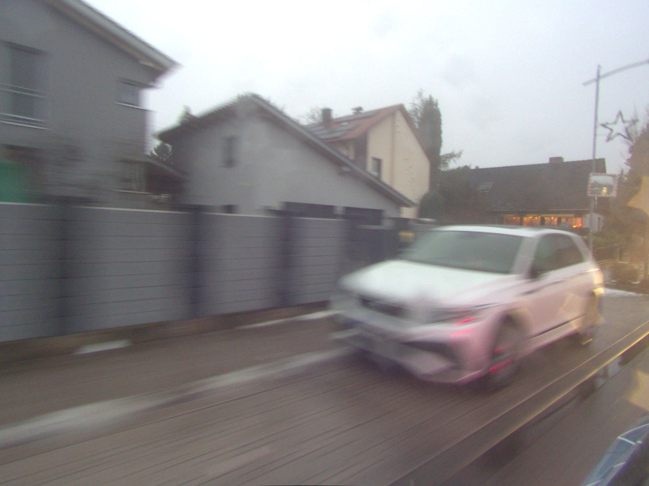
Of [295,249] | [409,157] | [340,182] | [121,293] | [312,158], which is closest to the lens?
[121,293]

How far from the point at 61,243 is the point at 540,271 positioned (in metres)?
5.27

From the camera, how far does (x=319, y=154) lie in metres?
15.1

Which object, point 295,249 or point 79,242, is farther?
point 295,249

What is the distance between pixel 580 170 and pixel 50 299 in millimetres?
39661

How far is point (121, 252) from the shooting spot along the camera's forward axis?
464cm

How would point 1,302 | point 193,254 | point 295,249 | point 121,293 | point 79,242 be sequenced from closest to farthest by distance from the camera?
point 1,302
point 79,242
point 121,293
point 193,254
point 295,249

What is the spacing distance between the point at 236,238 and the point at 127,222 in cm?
148

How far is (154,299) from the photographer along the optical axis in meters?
4.88

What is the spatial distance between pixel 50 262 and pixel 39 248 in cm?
18

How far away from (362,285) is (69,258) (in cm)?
318

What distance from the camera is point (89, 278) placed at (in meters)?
4.40

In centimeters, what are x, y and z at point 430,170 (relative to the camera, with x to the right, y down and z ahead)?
(944, -626, 3624)

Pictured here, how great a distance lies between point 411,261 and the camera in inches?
196

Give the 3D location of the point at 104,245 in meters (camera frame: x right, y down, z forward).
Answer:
(-2.52, 0.02, 4.51)

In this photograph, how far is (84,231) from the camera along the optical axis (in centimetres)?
433

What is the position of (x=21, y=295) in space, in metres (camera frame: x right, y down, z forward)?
(-3.09, 0.52, 3.98)

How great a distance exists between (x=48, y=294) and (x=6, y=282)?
38 cm

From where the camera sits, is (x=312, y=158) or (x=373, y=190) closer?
(x=312, y=158)

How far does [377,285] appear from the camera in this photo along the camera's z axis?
4.35 m

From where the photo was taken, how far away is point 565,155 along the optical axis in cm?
3696

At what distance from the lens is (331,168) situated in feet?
50.9

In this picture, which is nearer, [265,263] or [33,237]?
[33,237]
